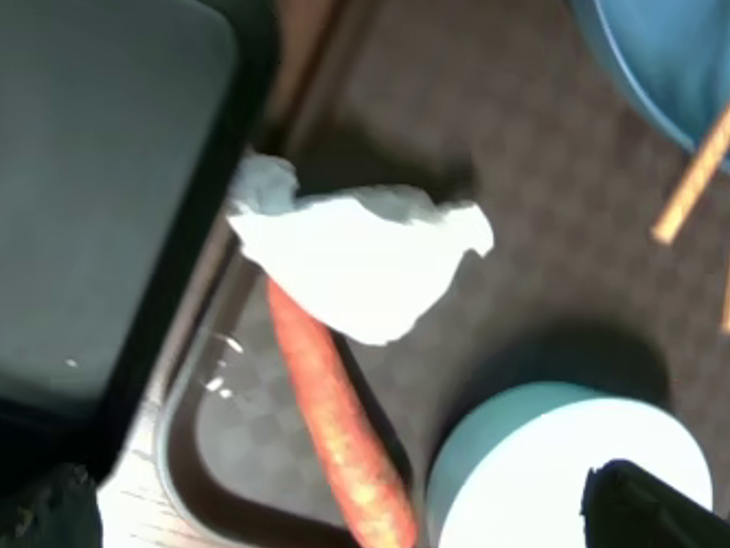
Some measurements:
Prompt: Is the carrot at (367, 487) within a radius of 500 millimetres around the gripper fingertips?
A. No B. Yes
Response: B.

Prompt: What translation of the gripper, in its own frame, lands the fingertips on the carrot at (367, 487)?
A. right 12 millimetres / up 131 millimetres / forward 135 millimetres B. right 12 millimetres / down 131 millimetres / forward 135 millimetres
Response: B.

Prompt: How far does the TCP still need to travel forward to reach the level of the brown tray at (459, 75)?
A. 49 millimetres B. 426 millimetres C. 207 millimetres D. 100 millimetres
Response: C.

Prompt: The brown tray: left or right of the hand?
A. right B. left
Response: A.

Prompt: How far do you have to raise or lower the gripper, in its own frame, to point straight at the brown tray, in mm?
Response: Up 11 millimetres

